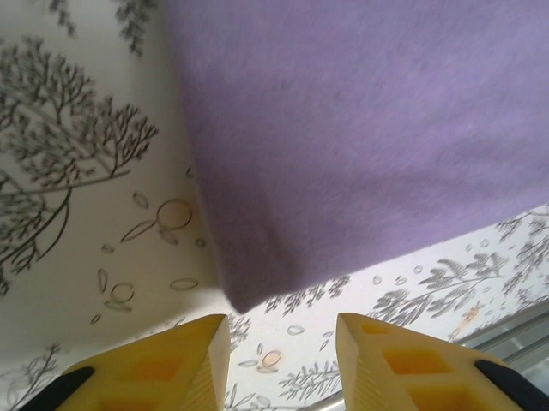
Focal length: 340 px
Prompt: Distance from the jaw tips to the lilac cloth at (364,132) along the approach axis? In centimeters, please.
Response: around 3.3 centimetres

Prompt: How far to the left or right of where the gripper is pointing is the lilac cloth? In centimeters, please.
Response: right: 2.5 centimetres

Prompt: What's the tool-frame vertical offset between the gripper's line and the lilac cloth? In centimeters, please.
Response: up: 4.8 centimetres

